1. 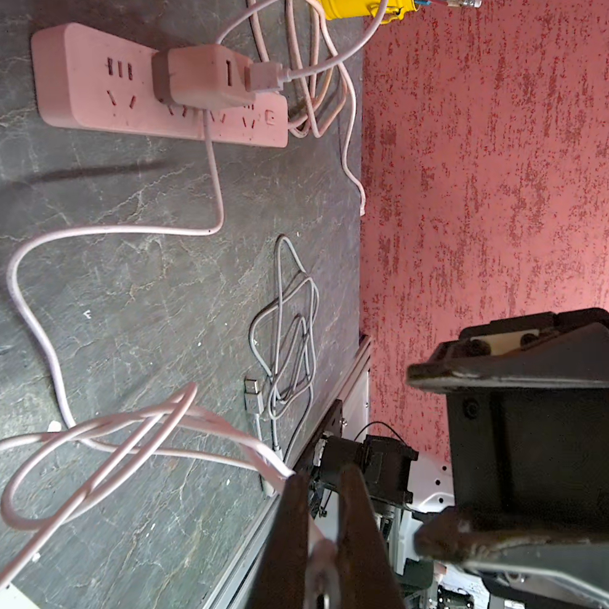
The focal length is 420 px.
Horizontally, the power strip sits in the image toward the left.
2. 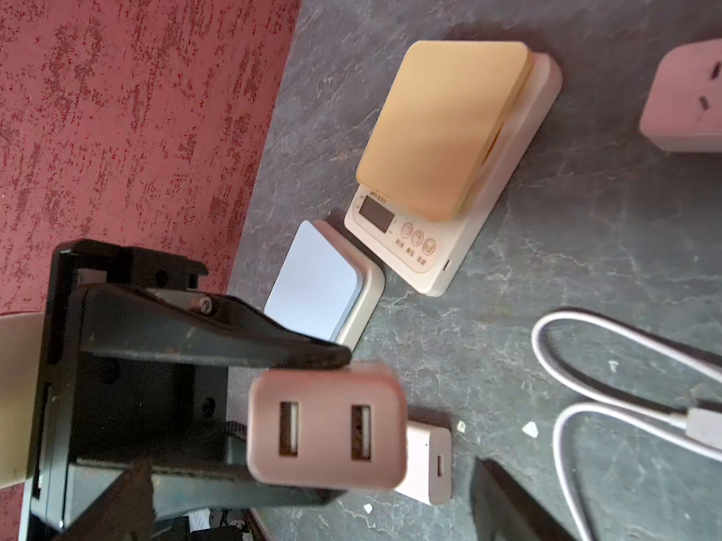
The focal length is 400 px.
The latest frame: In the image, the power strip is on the right.
